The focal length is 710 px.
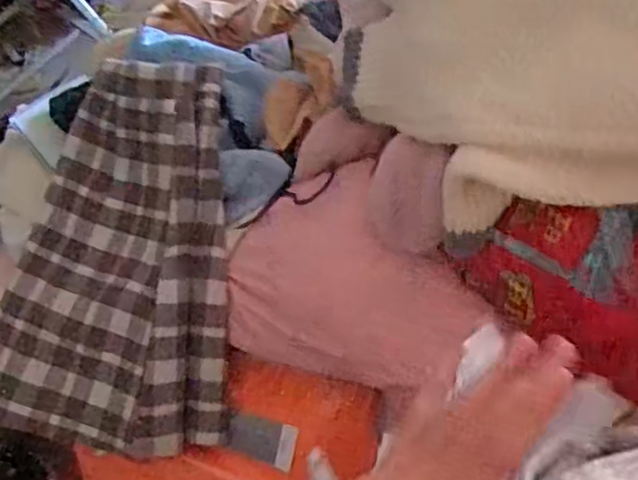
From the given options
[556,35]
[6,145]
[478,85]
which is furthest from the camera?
[6,145]

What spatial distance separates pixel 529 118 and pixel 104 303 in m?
0.483

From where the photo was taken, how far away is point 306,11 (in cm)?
92.1

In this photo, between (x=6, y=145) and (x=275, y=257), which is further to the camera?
(x=6, y=145)

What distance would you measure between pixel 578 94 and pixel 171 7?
25.15 inches

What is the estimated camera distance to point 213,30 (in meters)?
0.897

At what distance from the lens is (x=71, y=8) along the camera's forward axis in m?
1.789

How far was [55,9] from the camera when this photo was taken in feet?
5.829

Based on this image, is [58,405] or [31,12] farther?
[31,12]

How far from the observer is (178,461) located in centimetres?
75.4

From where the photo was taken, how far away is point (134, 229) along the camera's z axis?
78.3 centimetres

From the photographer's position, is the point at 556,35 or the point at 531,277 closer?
the point at 556,35

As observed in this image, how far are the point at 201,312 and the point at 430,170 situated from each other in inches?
11.24

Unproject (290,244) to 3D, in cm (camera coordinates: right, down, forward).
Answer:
(-2.8, 0.5, 70.5)

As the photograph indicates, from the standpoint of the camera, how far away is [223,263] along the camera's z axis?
730mm

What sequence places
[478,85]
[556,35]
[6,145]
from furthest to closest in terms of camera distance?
[6,145]
[478,85]
[556,35]

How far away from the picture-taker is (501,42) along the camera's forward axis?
21.35 inches

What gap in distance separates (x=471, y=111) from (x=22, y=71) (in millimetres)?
1509

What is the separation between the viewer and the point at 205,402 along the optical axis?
0.746 m

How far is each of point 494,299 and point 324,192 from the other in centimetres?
20.6

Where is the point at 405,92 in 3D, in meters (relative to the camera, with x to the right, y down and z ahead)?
(0.076, -0.129, 0.619)

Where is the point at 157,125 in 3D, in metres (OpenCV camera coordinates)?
(-0.182, -0.128, 0.795)

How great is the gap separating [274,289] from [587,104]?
0.333m
